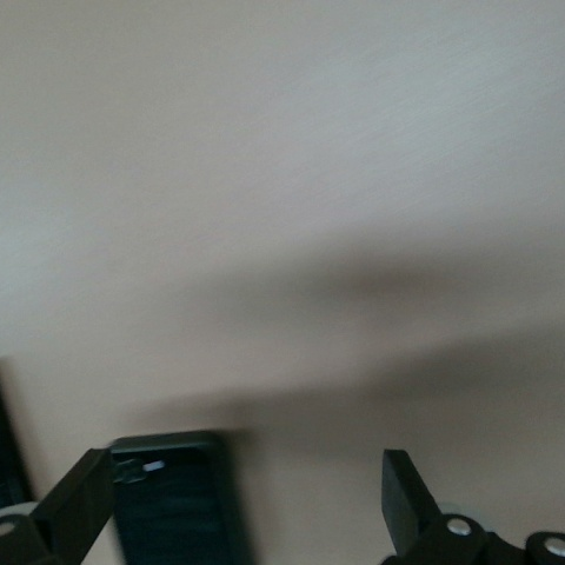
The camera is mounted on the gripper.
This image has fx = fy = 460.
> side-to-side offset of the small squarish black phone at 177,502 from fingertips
40 millimetres left.
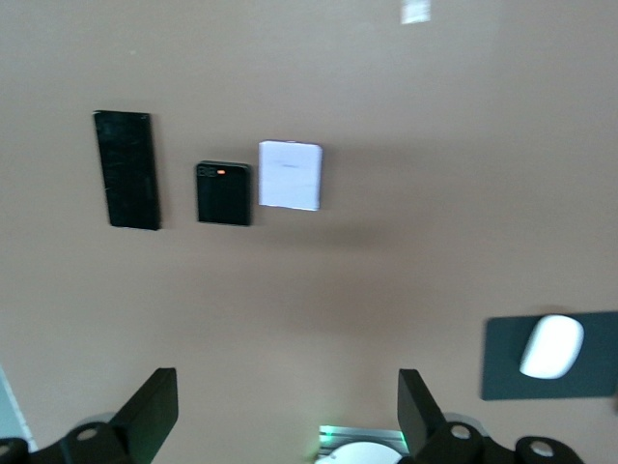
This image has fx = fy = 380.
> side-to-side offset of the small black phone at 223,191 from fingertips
106 millimetres left.
